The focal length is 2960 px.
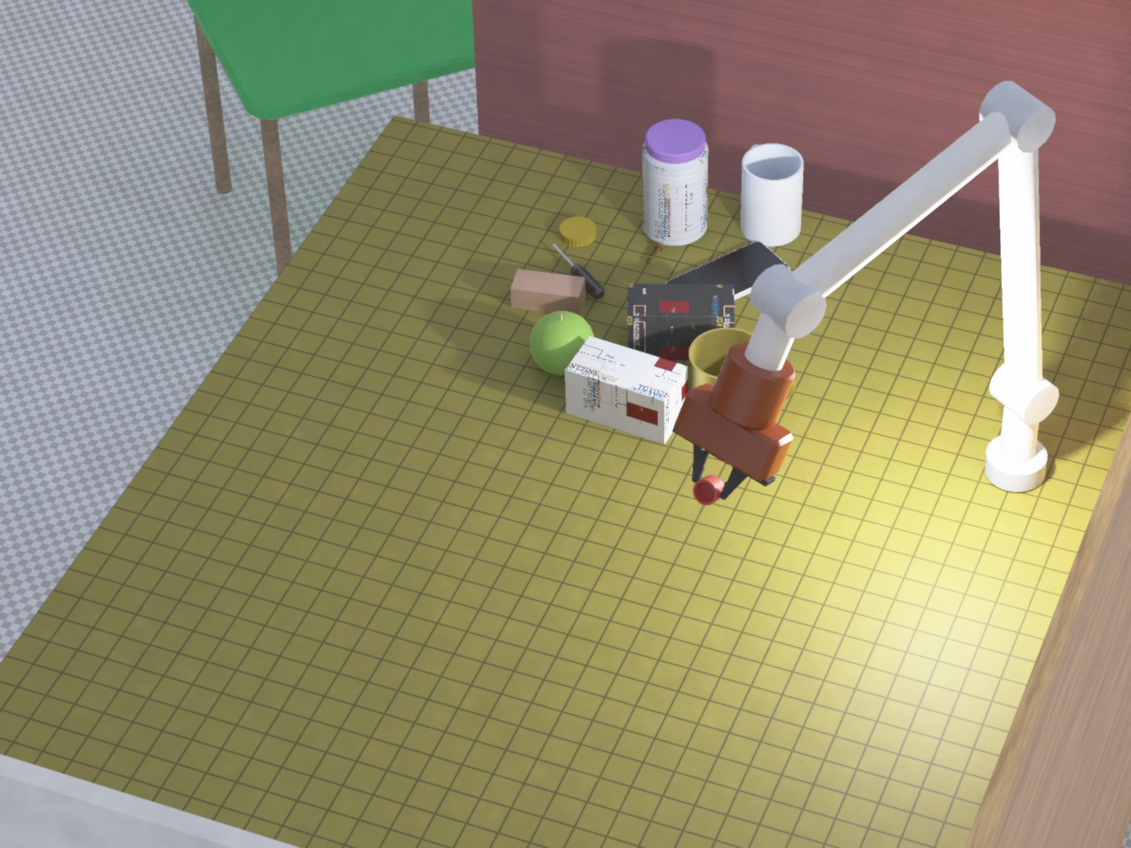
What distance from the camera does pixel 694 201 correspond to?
3.694 m

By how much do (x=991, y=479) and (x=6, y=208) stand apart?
2.419m

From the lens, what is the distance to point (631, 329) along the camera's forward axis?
3.553 m

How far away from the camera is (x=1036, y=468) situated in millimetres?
3389

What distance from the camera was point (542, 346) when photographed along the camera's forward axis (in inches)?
138.90

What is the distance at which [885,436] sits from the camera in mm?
3481

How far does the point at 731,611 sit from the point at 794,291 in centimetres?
47.8

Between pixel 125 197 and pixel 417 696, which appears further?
pixel 125 197

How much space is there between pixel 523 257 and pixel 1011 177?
2.753 feet

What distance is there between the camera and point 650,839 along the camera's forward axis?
305.1 centimetres

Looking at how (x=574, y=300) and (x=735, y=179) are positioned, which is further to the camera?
(x=735, y=179)

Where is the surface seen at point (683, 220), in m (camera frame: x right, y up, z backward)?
(0.148, 0.256, -3.707)

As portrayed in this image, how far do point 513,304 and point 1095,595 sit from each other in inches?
36.65

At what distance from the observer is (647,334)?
3.559 meters

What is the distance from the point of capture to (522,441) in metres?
3.488

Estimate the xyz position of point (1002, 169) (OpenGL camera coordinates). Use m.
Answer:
(0.454, 0.265, -3.076)

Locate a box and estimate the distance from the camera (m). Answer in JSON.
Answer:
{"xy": [676, 316], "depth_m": 3.537}
